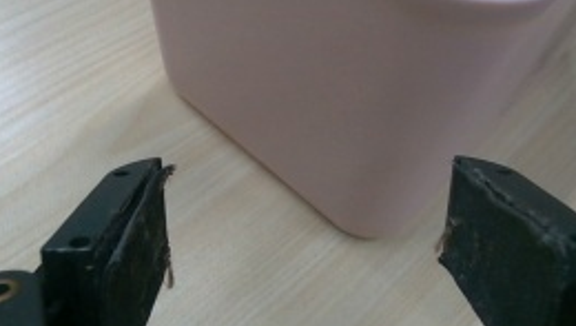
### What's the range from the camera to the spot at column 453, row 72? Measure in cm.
approx. 12.7 centimeters

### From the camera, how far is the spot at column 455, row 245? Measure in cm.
approx. 10.0 centimeters

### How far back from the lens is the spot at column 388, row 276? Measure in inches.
approx. 7.9 inches

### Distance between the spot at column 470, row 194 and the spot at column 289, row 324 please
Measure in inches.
approx. 4.5 inches

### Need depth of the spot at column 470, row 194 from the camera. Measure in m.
approx. 0.093 meters

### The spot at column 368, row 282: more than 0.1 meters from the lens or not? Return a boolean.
true

